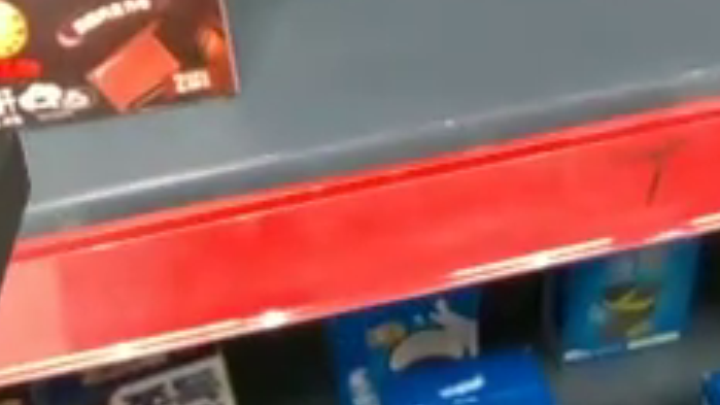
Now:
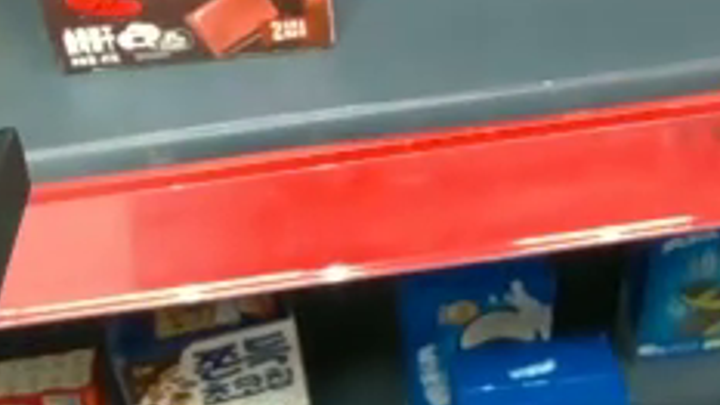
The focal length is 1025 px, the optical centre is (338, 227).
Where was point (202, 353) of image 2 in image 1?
[131, 397]
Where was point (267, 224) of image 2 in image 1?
[183, 279]
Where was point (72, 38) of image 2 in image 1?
out of view
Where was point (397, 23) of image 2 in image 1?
[300, 66]
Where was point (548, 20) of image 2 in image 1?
[448, 55]
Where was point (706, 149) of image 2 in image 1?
[608, 175]
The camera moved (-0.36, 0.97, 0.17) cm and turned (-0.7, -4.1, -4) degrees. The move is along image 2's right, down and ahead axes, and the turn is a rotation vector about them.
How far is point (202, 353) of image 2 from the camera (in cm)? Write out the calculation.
Match in image 1: (131, 397)
Lens distortion: small
Without the rotation = (131, 397) rotated by (0.7, 4.1, 4) degrees = (196, 370)
Shift in y = 370 - 353 = 17 px
Pixels from centre = 370 - 227 = 143 px
Depth = (focal length * move down - pixels from centre * move ahead) / shift = (1025 * 0.97 - 143 * 0.17) / 17 = (994.25 - 24.31) / 17 = 969.94 / 17 = 57.1 cm
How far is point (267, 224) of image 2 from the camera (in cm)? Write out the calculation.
Match in image 1: (183, 279)
Lens distortion: small
Without the rotation = (183, 279) rotated by (0.7, 4.1, 4) degrees = (255, 258)
Shift in y = 258 - 224 = 34 px
Pixels from centre = 258 - 227 = 31 px
Depth = (focal length * move down - pixels from centre * move ahead) / shift = (1025 * 0.97 - 31 * 0.17) / 34 = (994.25 - 5.27) / 34 = 988.98 / 34 = 29.1 cm
